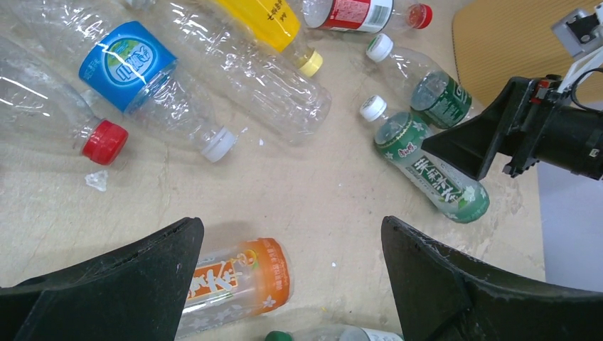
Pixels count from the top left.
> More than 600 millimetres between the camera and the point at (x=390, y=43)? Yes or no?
No.
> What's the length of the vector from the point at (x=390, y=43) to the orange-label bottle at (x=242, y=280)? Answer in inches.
12.7 inches.
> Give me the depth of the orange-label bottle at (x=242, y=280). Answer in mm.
241 millimetres.
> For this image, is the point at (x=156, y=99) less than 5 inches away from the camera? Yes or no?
No.
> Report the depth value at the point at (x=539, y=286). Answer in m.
0.068 metres.
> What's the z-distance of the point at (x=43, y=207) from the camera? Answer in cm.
23.2 centimetres.
